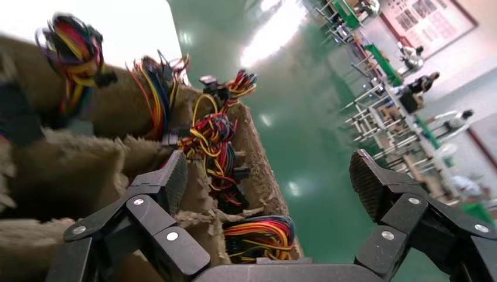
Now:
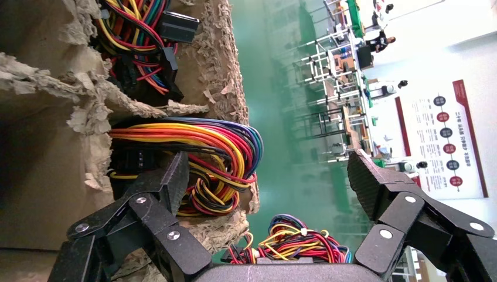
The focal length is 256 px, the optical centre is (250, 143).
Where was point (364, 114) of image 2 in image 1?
[432, 157]
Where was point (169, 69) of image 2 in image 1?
[240, 194]
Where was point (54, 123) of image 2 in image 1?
[200, 233]
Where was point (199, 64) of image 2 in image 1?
[254, 184]
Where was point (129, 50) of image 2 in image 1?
[221, 190]
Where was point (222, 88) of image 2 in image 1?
[269, 195]
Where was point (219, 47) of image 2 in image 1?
[263, 173]
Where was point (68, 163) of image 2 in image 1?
[209, 249]
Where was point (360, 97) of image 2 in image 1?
[419, 142]
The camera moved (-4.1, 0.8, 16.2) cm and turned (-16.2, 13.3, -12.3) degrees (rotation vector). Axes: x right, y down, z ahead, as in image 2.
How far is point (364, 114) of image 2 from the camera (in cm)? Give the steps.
In image 1: (432, 157)
Lens distortion: small
With the camera's turn undone = (432, 157) rotated by (16.2, -13.3, 12.3) degrees = (356, 115)
Parallax in x = 356 − 364 = -8 px, too small to triangulate
Depth by eye ≈ 407.6 cm
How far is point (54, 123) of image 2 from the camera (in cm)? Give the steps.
In image 1: (200, 233)
Lens distortion: small
With the camera's turn undone = (200, 233) rotated by (16.2, -13.3, 12.3) degrees = (127, 142)
Parallax in x = 127 − 54 = 73 px
Pixels from centre = 127 − 250 = -123 px
Depth = (focal length × move right − pixels from centre × move ahead) / parallax = (256 × (-4.1) − (-123) × 16.2) / 73 = (-1049.6 − (-1992.6)) / 73 = 943 / 73 = 12.9 cm
